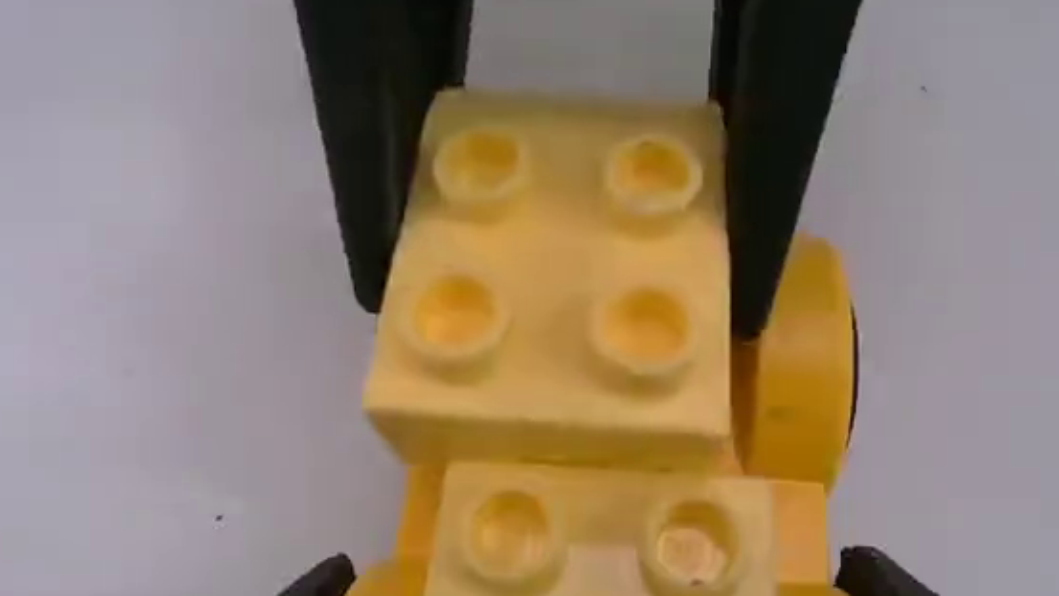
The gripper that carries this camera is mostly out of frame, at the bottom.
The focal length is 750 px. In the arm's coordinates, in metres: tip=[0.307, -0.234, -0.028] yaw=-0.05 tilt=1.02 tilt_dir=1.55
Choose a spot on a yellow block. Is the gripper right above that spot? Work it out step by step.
Yellow block: at (791, 376)
Going straight down, the gripper lands at: (600, 593)
Gap right in the image ≈ 0.024 m
Gap up in the image ≈ 0.020 m
Image right, in the arm's axes = (cos(yaw), sin(yaw)) = (cos(-0.05), sin(-0.05)) = (0.999, -0.050)
Image up, in the arm's axes = (-sin(yaw), cos(yaw)) = (0.050, 0.999)
Move = gap right × image right + gap up × image up = 0.024 × (0.999, -0.050) + 0.020 × (0.050, 0.999) = (0.025, 0.019) m
Target = tip + move = (0.307, -0.234) + (0.025, 0.019) = (0.332, -0.215) m
Distance to move = √(0.025² + 0.019²) = 0.031 m
Lined up (within 0.02 m)? 0.031 ≥ 0.02, so no
